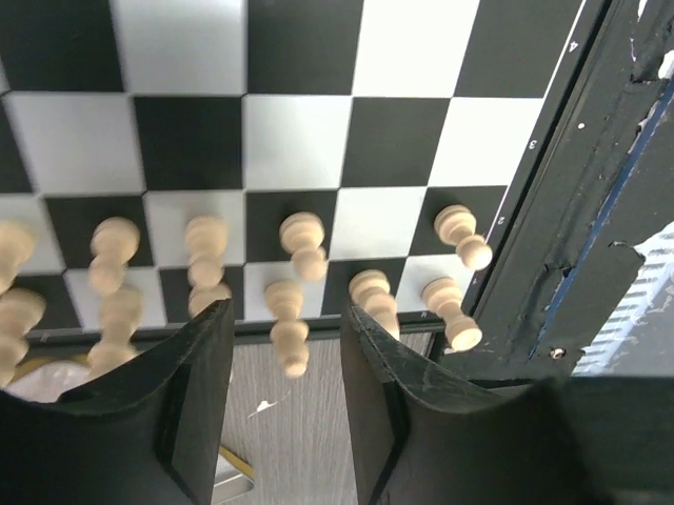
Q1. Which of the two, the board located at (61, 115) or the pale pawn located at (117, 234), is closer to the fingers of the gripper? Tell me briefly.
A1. The pale pawn is closer.

